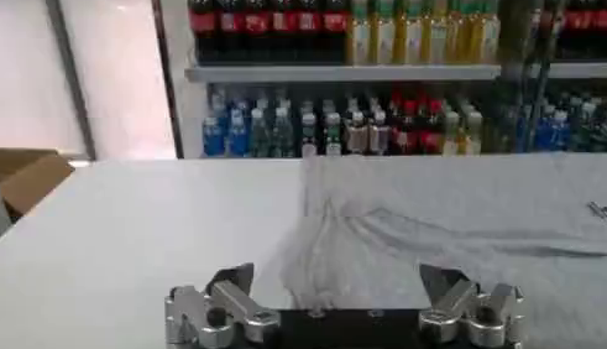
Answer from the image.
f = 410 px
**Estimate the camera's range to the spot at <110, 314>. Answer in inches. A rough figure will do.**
10 inches

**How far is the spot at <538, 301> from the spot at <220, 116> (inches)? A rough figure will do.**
44 inches

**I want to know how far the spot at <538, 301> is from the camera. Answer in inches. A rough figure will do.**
10 inches

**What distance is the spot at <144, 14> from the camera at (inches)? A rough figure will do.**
65 inches

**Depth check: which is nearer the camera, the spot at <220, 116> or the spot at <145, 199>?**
The spot at <145, 199>

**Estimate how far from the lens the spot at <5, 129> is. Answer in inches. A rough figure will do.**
75 inches

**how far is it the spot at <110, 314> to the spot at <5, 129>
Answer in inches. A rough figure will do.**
83 inches

